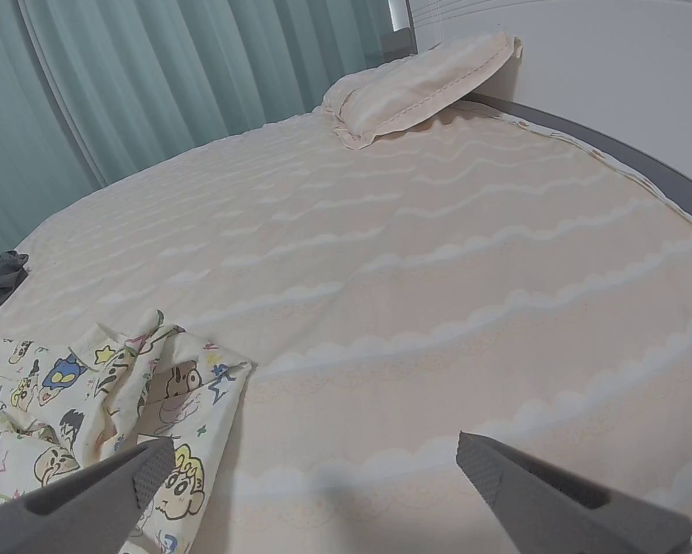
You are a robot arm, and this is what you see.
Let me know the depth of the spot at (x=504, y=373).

approximately 16.4 cm

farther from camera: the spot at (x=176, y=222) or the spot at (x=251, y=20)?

the spot at (x=251, y=20)

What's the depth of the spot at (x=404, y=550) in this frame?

approximately 10.3 cm

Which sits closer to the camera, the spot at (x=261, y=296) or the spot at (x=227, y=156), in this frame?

the spot at (x=261, y=296)

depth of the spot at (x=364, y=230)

approximately 31.3 cm

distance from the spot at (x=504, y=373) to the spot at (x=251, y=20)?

approximately 161.7 cm

